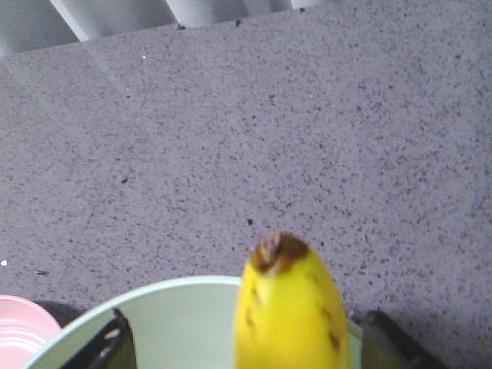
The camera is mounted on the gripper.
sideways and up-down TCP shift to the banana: right: 0.01 metres, up: 0.01 metres
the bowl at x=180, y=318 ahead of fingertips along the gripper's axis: 0.08 metres
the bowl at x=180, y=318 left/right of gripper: left
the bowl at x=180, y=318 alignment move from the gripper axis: left: 0.02 metres, down: 0.04 metres
